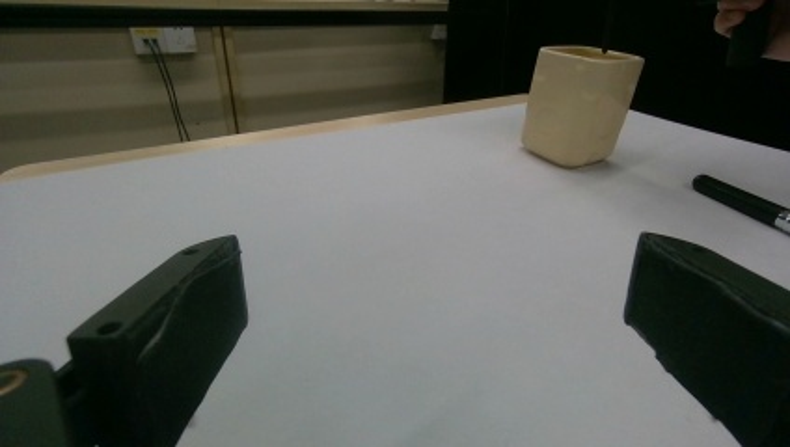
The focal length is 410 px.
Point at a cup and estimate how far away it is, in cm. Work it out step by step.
Position in the image: (585, 79)
Endpoints: (529, 93), (625, 117)
Size in the image = √((625 − 529)² + (117 − 93)²) = 99 px
Actual size ≈ 9.9 cm
Distance = focal length × actual size / size in the image = 410 × 9.9 / 99 = 41.0 cm
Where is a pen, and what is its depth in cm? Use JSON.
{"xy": [768, 213], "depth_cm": 33.9}
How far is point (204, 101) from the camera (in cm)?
136.1
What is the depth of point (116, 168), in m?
0.366
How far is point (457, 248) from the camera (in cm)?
28.8
